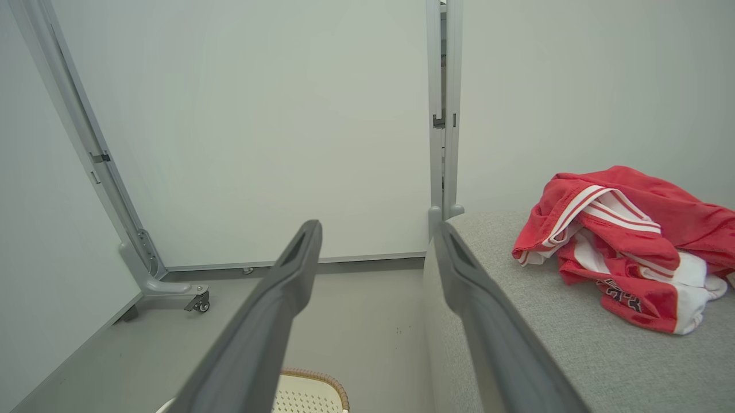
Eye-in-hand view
closer to camera: the point at 598,142 or the point at 174,297? The point at 598,142
How much distance separates the camera from the point at 302,152? A rough figure will do. Approximately 798 mm
Estimate depth: the point at 93,259. A rough figure will do. Approximately 722 mm
Tell me how far it is between the point at 207,182 and the point at 93,259. A rough figure will do. Approximately 347 mm
